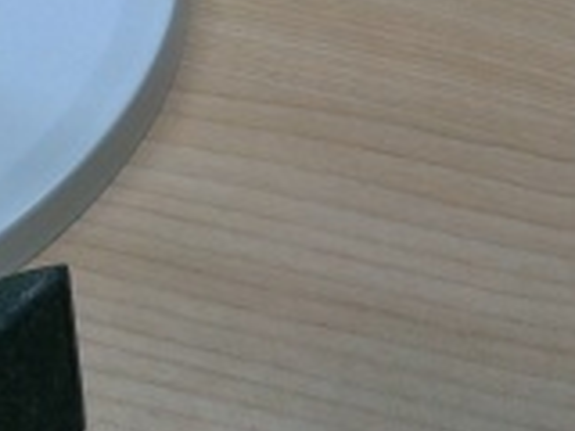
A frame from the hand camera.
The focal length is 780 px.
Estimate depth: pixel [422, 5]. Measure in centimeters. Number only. 19.8
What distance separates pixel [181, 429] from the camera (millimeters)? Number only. 136
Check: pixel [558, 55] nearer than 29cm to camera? Yes
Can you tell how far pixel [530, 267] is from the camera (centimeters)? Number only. 15.1
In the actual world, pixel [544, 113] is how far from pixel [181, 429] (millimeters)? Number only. 106
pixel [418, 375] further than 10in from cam No
